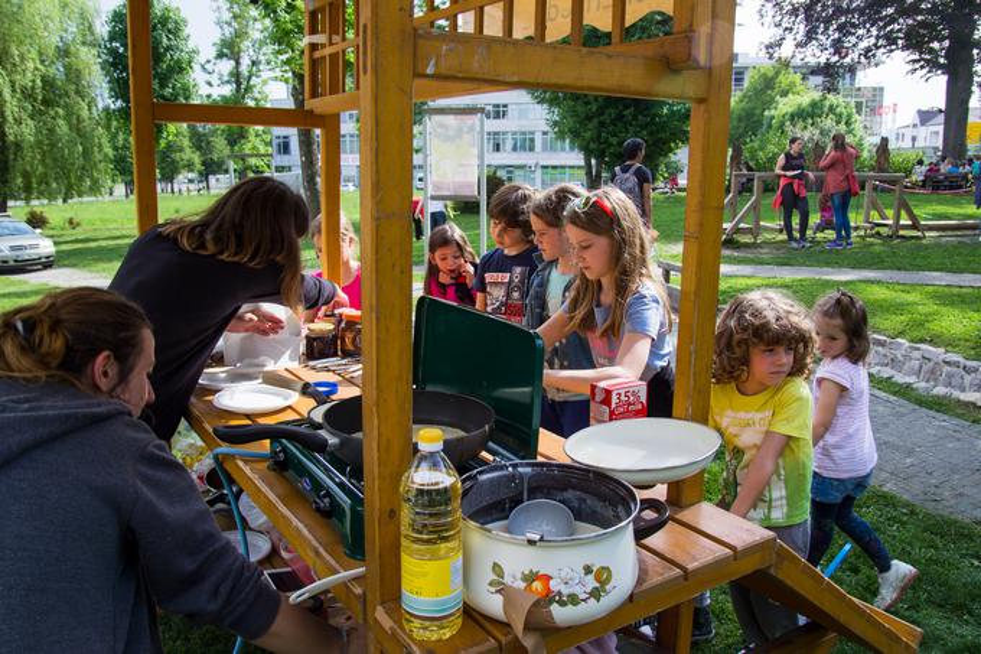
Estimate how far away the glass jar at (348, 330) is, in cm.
352.3
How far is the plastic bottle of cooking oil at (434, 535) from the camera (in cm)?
126.1
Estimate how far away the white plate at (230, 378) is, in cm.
305.3
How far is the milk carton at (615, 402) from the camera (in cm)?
189.6
